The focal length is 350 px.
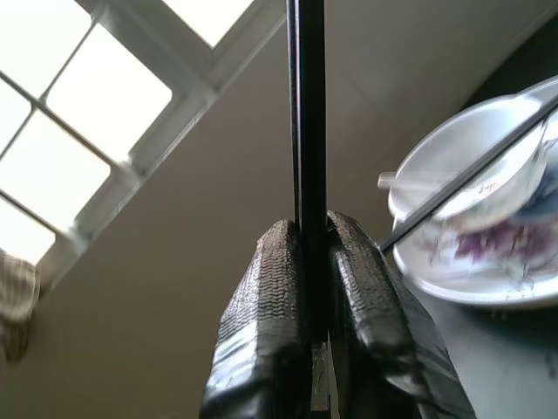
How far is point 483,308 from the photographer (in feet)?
0.807

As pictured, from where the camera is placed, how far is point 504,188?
239 mm

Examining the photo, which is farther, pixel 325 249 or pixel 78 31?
pixel 78 31

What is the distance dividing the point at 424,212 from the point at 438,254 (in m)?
0.055

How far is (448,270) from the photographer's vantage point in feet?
0.907

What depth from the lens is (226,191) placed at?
530 millimetres

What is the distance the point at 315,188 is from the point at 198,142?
0.447 m

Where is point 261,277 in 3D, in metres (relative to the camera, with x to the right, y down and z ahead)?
(-0.003, 0.013, 0.067)

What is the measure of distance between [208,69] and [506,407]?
53.3cm

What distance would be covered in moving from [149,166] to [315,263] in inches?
22.38

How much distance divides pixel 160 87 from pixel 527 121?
1.651 feet

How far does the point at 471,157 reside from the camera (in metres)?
0.320

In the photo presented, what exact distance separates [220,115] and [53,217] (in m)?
0.395

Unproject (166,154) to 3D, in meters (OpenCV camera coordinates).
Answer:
(-0.163, -0.076, 0.514)

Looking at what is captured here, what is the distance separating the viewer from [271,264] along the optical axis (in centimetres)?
7.0

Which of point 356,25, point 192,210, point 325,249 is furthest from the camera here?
point 192,210

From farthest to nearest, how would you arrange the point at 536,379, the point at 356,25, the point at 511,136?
1. the point at 356,25
2. the point at 511,136
3. the point at 536,379

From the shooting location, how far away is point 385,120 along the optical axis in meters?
0.500

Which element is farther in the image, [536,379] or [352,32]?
[352,32]

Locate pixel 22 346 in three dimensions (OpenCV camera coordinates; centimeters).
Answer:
(-43.5, 23.7, 59.8)

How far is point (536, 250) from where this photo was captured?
239mm

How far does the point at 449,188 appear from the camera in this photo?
26.3 centimetres

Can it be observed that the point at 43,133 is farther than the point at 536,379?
Yes
